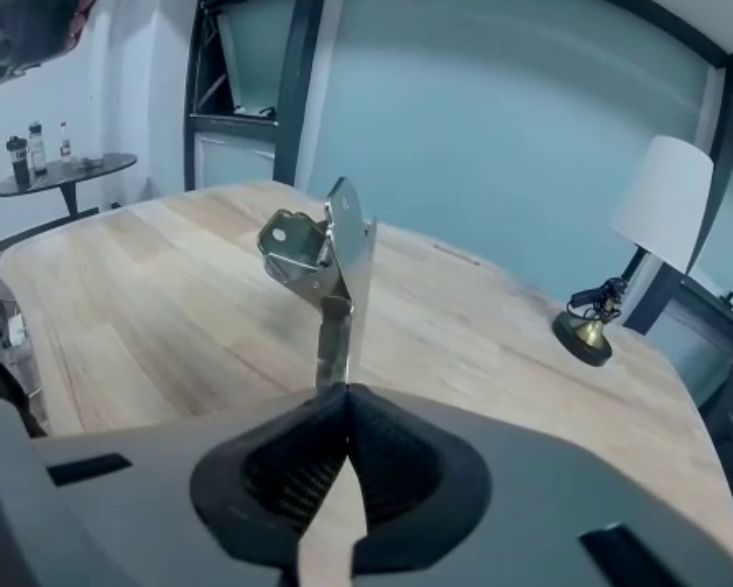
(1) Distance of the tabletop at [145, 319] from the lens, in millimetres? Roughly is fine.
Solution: 227mm.
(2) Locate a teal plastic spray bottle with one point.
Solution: No teal plastic spray bottle in view, so I can't say.
